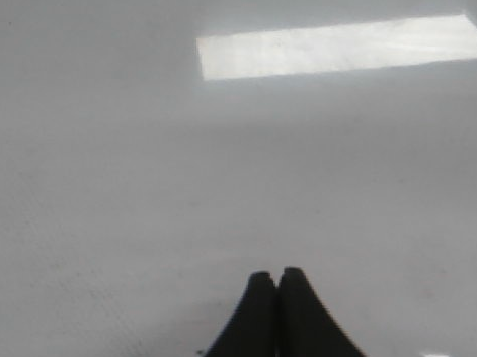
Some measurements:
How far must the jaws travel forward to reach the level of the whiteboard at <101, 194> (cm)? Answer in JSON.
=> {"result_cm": 4.5}
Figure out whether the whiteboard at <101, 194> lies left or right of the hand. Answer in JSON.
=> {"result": "left"}
